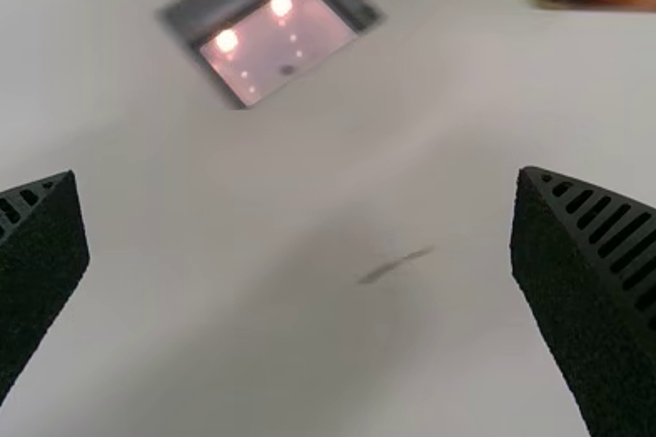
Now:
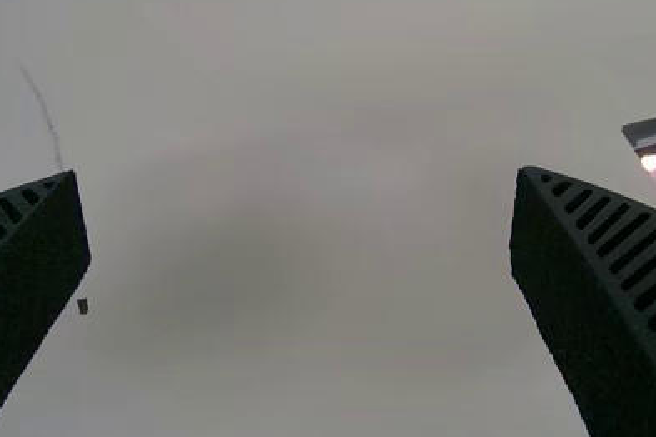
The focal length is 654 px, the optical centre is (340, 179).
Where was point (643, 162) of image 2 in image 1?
[218, 43]
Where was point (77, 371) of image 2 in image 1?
out of view
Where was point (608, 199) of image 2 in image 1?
on the gripper
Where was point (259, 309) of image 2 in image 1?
out of view
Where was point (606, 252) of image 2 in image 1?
on the gripper
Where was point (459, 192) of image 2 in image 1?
out of view
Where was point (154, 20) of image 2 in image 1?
out of view
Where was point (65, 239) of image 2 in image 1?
on the gripper
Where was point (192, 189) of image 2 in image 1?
out of view
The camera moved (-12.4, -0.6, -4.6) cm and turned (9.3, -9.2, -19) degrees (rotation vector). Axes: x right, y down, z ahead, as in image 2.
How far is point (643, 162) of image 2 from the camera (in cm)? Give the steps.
In image 1: (218, 43)
Lens distortion: small
Without the rotation = (218, 43) rotated by (-9.3, 9.2, 19) degrees = (356, 136)
Disparity in x = 356 - 643 = -287 px
Pixels from centre = 356 - 340 = 16 px
Depth = (focal length × move right - pixels from centre × move ahead) / disparity = (654 × (-12.4) - 16 × (-4.6)) / (-287) = (-8109.6 - (-73.6)) / (-287) = -8036 / (-287) = 28.0 cm
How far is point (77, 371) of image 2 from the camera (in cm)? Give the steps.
In image 1: out of view, so can't triangulate
Depth ≈ 22.7 cm
